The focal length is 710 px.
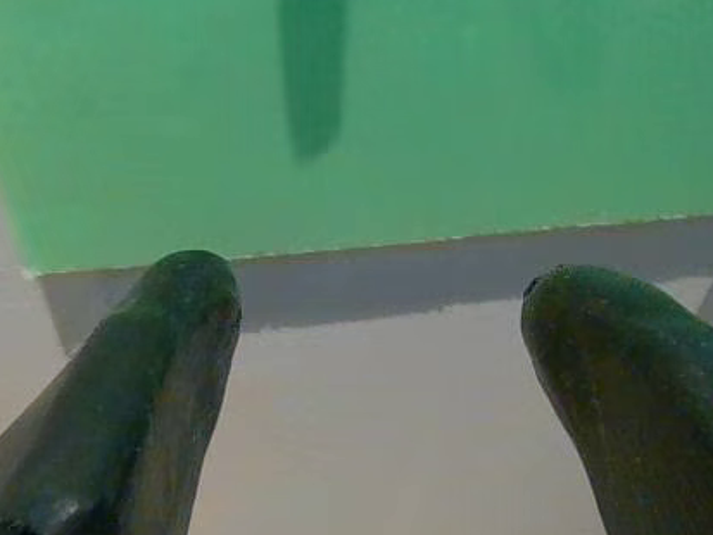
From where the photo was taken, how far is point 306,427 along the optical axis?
1.186 ft

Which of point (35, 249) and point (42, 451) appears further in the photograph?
point (35, 249)

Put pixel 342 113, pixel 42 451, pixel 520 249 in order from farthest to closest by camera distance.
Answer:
pixel 520 249
pixel 342 113
pixel 42 451

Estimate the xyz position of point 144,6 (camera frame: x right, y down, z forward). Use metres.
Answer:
(-0.062, -0.076, 0.200)

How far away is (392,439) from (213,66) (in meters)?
0.237

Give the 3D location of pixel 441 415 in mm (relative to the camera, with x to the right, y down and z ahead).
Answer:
(44, 78, 378)

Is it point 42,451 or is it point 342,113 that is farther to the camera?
point 342,113

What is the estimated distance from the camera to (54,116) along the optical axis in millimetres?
217

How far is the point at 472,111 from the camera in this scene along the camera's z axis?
0.805 feet

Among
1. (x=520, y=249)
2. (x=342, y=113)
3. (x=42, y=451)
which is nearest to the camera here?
(x=42, y=451)

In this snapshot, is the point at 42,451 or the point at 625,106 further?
the point at 625,106

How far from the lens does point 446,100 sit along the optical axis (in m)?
0.241

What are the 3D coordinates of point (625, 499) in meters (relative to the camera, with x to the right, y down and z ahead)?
(0.030, 0.026, 0.080)

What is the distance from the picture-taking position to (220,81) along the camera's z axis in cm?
21.9

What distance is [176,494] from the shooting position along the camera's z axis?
7.7 centimetres

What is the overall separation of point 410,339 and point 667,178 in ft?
0.424

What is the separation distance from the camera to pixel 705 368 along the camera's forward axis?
0.232ft

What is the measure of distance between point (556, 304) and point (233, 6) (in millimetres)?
152

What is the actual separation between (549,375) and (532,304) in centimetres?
1.0

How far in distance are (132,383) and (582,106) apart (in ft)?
0.732

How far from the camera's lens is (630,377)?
0.077 meters

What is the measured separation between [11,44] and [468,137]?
0.496 feet

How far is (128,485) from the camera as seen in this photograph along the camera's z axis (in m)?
0.062
